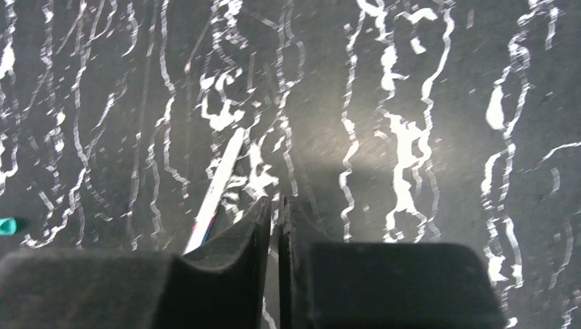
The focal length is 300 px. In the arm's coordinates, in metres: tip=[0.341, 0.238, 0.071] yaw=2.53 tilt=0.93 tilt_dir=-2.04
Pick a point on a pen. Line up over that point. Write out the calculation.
Pen: at (219, 182)
Spot straight below the gripper: (292, 195)
Offset right in the picture ≈ -0.050 m
Offset up in the picture ≈ 0.009 m
Picture right, in the arm's axes = (cos(yaw), sin(yaw)) = (cos(2.53), sin(2.53)) = (-0.819, 0.574)
Picture up, in the arm's axes = (-sin(yaw), cos(yaw)) = (-0.574, -0.819)
Move = offset right × picture right + offset up × picture up = -0.050 × (-0.819, 0.574) + 0.009 × (-0.574, -0.819) = (0.036, -0.036) m
Goal = tip + move = (0.341, 0.238) + (0.036, -0.036) = (0.377, 0.202) m
Length of the move = √(0.036² + (-0.036)²) = 0.051 m
Already lined up (within 0.02 m)? 0.051 ≥ 0.02, so no
